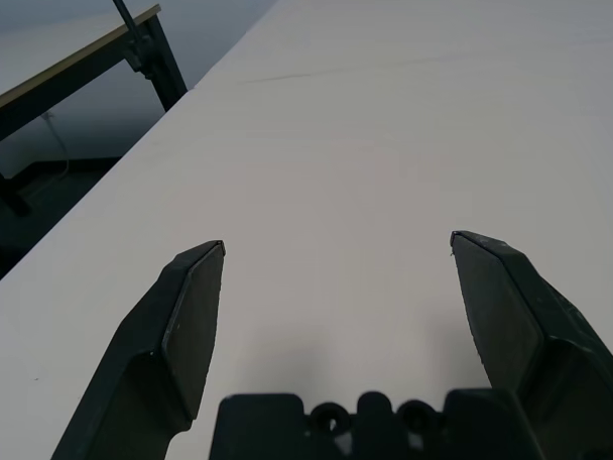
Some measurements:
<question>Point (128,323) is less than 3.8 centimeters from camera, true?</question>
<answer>no</answer>
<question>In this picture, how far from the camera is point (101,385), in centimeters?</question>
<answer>6.9 centimeters</answer>
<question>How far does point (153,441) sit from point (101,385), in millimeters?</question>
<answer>19 millimeters</answer>
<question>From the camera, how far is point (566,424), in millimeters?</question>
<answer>72 millimeters</answer>
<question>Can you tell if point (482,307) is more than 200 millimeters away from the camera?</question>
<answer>no</answer>
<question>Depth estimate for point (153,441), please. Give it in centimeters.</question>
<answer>7.9 centimeters</answer>
